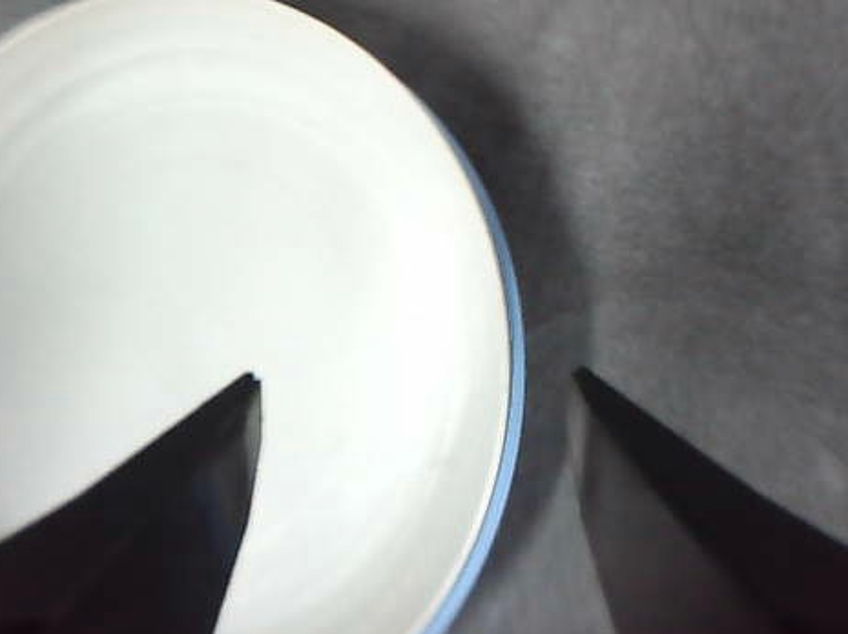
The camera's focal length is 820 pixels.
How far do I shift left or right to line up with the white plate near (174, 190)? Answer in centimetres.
left by 7.4 centimetres
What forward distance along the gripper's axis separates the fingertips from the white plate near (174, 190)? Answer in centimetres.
13.4 centimetres
